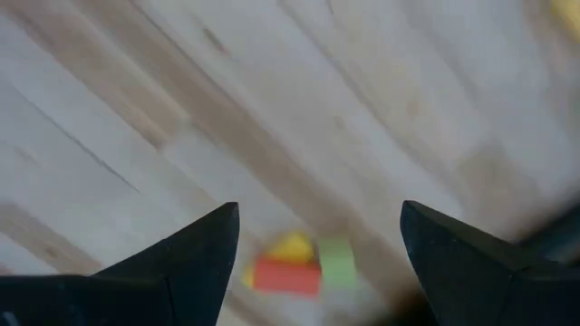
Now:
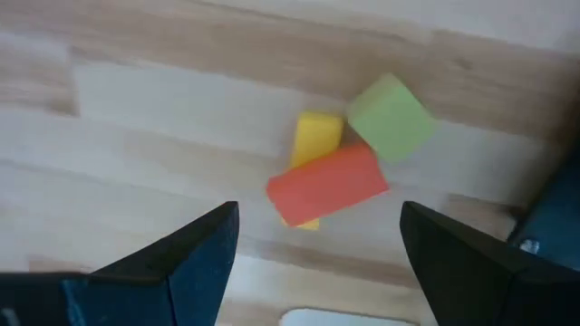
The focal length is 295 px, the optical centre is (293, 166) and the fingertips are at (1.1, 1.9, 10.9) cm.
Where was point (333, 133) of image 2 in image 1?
[306, 252]
